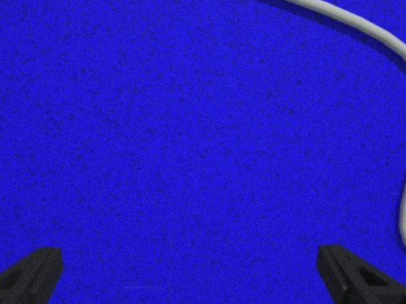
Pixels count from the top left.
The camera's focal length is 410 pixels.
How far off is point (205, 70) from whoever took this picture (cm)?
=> Roughly 22.4 cm from the viewpoint.
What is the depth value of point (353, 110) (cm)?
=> About 24.2 cm from the camera.
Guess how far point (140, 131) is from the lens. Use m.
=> It's roughly 0.231 m from the lens.
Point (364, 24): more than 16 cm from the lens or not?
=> yes
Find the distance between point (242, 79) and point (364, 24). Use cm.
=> Estimated: 6.9 cm.
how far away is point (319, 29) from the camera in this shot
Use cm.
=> About 22.4 cm from the camera.
